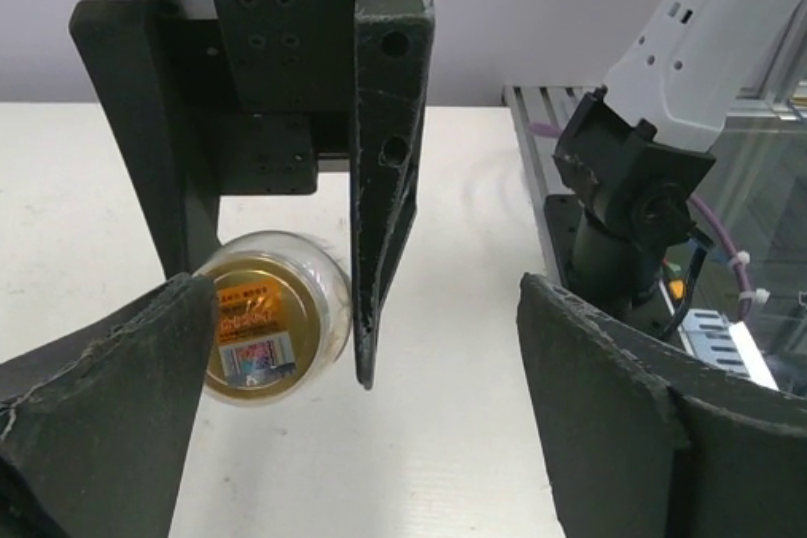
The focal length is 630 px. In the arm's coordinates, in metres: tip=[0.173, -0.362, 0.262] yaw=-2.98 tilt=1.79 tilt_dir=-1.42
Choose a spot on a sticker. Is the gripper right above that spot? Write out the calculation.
Sticker: pixel (253, 339)
Spot straight below the gripper: below the picture
Gap right in the picture: about -0.028 m
Gap up in the picture: about -0.002 m
Picture right, in the arm's axes = (cos(yaw), sin(yaw)) = (cos(-2.98), sin(-2.98)) = (-0.987, -0.161)
Picture up, in the arm's axes = (-sin(yaw), cos(yaw)) = (0.161, -0.987)
Move = gap right * picture right + gap up * picture up = -0.028 * (-0.987, -0.161) + (-0.002) * (0.161, -0.987) = (0.027, 0.006) m
Goal = tip + move = (0.173, -0.362) + (0.027, 0.006) = (0.200, -0.356) m
Length of the move = sqrt(0.027^2 + 0.006^2) = 0.028 m
Lined up (within 0.02 m)? 0.028 >= 0.02, so no
